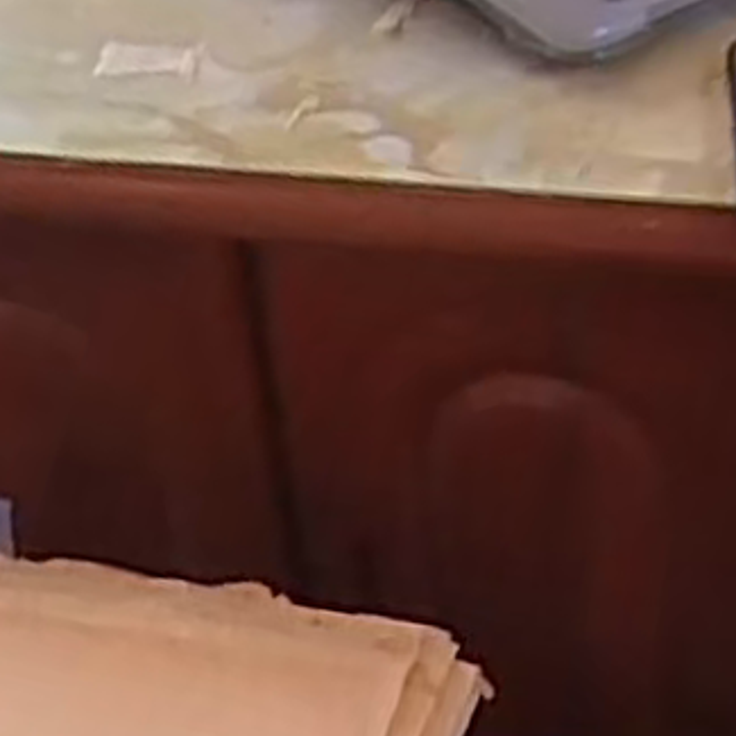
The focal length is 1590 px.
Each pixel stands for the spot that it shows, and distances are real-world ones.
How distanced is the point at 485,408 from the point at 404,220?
154 mm

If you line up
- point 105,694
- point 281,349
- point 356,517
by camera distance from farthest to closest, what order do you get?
point 356,517, point 281,349, point 105,694

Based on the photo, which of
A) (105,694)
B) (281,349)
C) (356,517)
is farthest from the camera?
(356,517)

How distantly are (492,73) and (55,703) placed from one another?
392mm

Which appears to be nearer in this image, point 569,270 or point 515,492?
point 569,270

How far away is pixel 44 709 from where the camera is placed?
73.2cm

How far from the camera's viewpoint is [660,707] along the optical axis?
1000 mm

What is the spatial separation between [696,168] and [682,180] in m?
0.012

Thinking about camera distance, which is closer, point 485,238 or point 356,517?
point 485,238

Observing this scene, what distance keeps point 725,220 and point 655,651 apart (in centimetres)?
34.1

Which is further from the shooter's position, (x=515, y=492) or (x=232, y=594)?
(x=515, y=492)

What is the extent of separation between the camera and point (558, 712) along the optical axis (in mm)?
1034

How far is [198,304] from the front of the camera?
88.7cm

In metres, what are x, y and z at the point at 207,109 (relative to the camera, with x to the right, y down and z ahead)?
(-0.087, -0.140, 0.859)

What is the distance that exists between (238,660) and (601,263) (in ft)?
0.858

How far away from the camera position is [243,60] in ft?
2.962

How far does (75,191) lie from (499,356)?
0.243m

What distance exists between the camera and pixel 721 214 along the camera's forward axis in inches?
29.03

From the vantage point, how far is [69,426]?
3.296 feet

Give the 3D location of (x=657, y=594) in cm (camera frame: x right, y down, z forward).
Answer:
(17.2, 13.4, 95.2)

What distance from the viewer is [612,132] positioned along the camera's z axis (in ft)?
2.629

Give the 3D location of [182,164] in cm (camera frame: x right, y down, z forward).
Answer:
(-9.5, -10.5, 81.2)

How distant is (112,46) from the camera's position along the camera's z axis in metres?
0.919
